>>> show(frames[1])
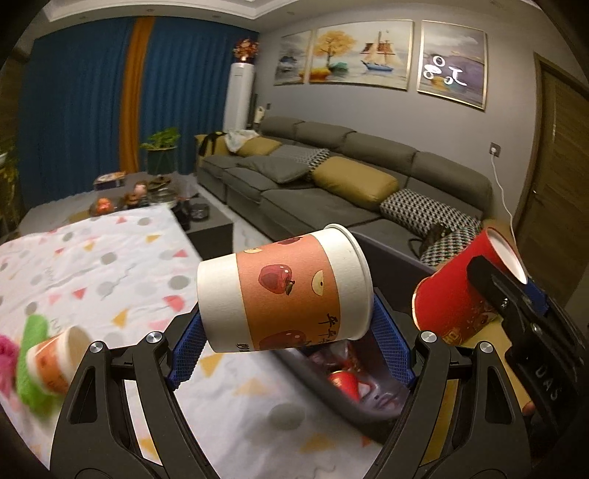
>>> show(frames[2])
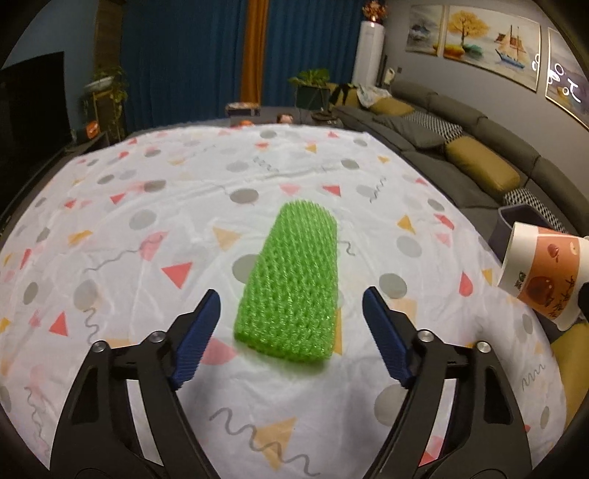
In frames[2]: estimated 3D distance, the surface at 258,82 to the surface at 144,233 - 2986 millimetres.
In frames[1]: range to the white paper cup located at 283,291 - 93 millimetres.
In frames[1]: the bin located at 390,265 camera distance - 316 millimetres.
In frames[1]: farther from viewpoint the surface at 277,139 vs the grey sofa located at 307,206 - The surface at 277,139.
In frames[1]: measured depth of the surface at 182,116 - 2487 millimetres.
